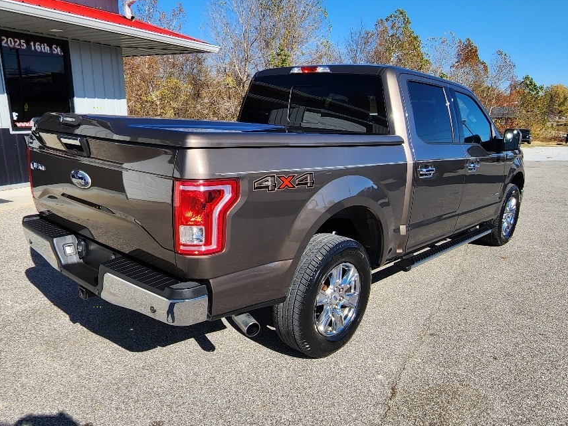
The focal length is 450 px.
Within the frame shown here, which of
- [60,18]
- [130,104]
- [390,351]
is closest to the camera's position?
[390,351]

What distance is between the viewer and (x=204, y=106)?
65.8 feet

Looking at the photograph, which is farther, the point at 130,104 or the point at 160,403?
the point at 130,104

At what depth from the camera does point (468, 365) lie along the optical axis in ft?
9.96

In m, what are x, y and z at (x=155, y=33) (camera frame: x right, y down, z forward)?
(-2.72, -3.79, 9.79)

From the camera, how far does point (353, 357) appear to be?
124 inches

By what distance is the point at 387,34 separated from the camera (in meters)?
34.0

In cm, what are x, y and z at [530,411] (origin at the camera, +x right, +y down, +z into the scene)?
(143, 115, 253)

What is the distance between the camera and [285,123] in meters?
4.20

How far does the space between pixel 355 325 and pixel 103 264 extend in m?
1.76

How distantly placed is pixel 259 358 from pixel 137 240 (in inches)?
46.9

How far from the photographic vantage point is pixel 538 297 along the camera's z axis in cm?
424

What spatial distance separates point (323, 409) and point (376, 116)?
223 cm

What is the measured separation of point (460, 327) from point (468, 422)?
1.25 metres

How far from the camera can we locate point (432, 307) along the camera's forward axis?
402 cm

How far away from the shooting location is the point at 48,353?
3126 millimetres

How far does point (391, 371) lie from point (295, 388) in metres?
0.68

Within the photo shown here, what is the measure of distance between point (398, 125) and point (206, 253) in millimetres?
2016

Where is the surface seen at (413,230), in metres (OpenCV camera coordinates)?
(1.09, 0.15, 3.76)

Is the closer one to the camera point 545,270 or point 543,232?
point 545,270

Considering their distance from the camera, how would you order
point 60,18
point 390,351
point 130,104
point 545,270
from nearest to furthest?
point 390,351 < point 545,270 < point 60,18 < point 130,104

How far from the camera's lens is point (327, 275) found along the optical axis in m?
2.92
